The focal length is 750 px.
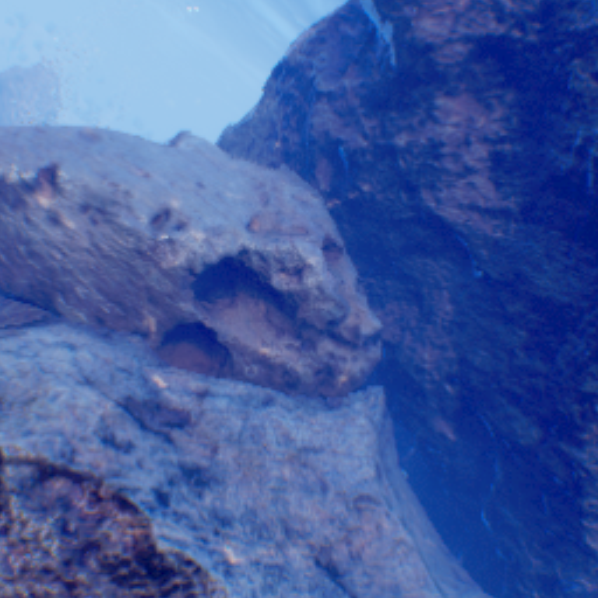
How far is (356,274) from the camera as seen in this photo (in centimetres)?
724

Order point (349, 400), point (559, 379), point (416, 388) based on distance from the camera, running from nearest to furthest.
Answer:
1. point (559, 379)
2. point (349, 400)
3. point (416, 388)

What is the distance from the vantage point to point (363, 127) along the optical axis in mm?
7187

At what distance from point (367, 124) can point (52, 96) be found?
59.0 ft

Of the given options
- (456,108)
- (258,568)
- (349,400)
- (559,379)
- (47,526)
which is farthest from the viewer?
(349,400)

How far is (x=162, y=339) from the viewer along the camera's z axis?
7028 millimetres

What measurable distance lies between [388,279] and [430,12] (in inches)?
104

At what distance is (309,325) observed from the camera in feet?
22.6

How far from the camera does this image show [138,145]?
7.04 m

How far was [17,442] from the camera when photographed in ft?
14.3

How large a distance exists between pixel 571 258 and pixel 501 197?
2.82ft

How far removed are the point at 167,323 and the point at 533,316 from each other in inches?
123

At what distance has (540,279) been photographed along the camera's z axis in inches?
242

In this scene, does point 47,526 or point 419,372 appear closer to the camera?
point 47,526

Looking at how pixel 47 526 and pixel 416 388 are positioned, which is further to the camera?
pixel 416 388

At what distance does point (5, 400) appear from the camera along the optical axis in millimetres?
4613

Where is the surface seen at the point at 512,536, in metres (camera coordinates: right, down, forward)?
(2.00, 2.21, 7.26)

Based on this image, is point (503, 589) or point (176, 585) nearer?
point (176, 585)

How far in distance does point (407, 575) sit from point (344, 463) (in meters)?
0.99

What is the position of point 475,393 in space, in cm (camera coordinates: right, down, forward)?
(161, 85, 701)

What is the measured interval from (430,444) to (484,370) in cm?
129

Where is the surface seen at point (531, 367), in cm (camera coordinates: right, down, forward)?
(193, 56, 637)

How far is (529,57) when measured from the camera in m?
6.05
